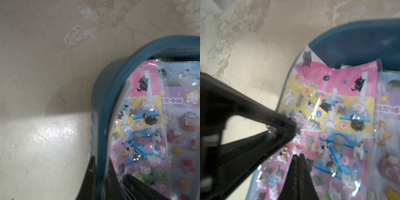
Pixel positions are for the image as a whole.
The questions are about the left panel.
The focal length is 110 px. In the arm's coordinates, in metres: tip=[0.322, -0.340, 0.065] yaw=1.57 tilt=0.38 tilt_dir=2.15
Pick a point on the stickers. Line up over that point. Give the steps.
Stickers: pixel (144, 121)
Going straight down, the gripper lands at: (88, 131)
Gap right in the picture ≈ 0.055 m
Gap up in the picture ≈ 0.019 m
Picture right, in the arm's axes = (cos(yaw), sin(yaw)) = (cos(1.57), sin(1.57)) = (0.001, 1.000)
Picture up, in the arm's axes = (-sin(yaw), cos(yaw)) = (-1.000, 0.001)
Move = gap right × picture right + gap up × picture up = 0.055 × (0.001, 1.000) + 0.019 × (-1.000, 0.001) = (-0.019, 0.055) m
Goal = tip + move = (0.322, -0.340) + (-0.019, 0.055) = (0.303, -0.285) m
Distance to move = √((-0.019)² + 0.055²) = 0.058 m
Lined up before the move (within 0.02 m)? 0.058 ≥ 0.02, so no
